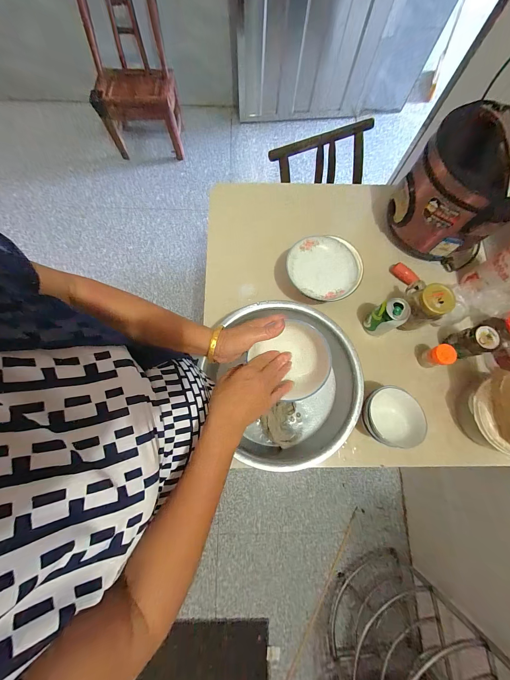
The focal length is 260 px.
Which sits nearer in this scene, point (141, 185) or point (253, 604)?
point (253, 604)

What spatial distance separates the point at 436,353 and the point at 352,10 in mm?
1934

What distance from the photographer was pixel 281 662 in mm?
1036

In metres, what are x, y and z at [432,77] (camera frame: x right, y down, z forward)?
(1.280, -1.891, 1.887)

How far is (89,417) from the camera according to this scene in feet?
0.71

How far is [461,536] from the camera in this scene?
1.01 metres

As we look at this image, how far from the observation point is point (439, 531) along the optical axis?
105.7 centimetres

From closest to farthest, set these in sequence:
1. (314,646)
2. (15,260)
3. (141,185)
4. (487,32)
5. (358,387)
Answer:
(15,260) < (358,387) < (487,32) < (314,646) < (141,185)

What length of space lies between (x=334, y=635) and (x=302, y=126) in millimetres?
2670

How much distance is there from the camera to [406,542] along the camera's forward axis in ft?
3.56

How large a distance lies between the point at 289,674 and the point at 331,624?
0.791 ft

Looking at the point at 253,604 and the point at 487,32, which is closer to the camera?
the point at 487,32

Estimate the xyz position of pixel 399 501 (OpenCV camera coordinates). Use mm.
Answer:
(645, 719, 1170)

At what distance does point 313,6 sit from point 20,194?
1.87 metres

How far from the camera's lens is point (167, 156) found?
1598 mm

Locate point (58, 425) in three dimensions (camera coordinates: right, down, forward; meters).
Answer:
(-0.149, 0.065, 0.199)

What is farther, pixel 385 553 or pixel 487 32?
pixel 385 553

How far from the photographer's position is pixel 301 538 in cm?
111.8

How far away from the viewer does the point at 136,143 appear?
157.9cm

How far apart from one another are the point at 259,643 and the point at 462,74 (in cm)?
223.5

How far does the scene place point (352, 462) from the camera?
61.7 cm

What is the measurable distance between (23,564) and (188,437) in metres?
0.23

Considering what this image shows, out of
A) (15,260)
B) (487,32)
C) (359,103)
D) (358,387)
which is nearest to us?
(15,260)
